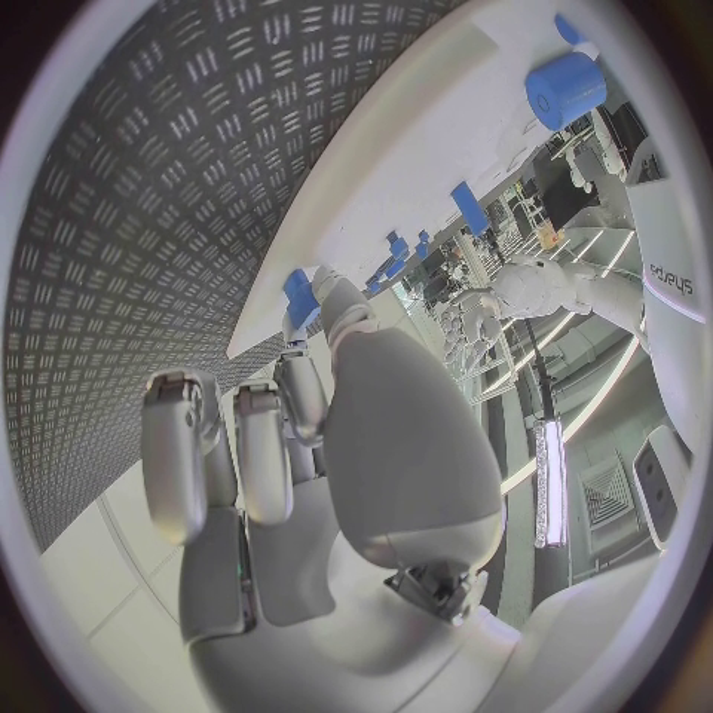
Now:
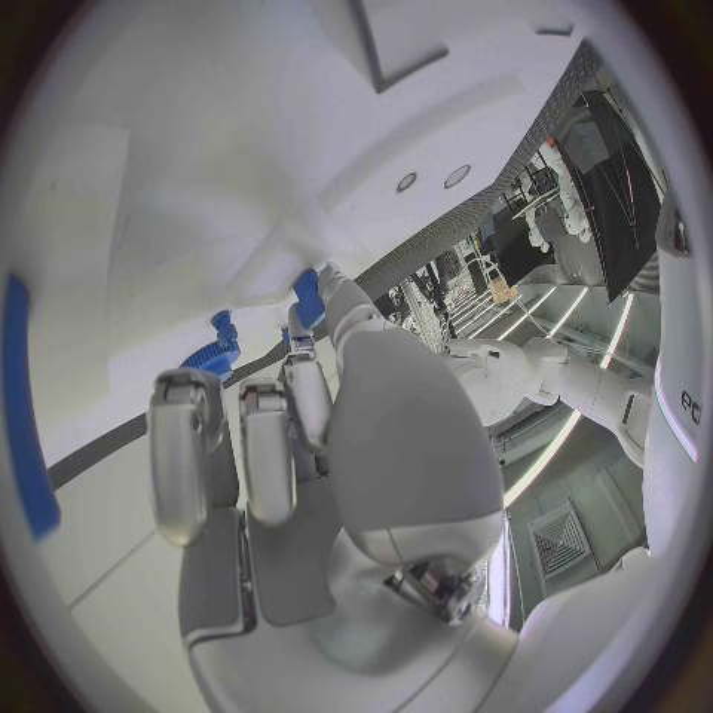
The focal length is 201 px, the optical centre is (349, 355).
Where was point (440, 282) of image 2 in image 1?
[492, 226]
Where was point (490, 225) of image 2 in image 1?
[531, 169]
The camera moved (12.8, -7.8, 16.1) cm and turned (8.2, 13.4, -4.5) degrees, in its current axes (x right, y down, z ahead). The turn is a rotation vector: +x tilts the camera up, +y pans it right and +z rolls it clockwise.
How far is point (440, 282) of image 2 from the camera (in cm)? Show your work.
Match in image 1: (492, 226)
Lens distortion: too large to triangulate
Depth ~ 69.1 cm
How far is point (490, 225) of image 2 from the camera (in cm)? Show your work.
Match in image 1: (531, 169)
Lens distortion: too large to triangulate
Depth ~ 151.4 cm
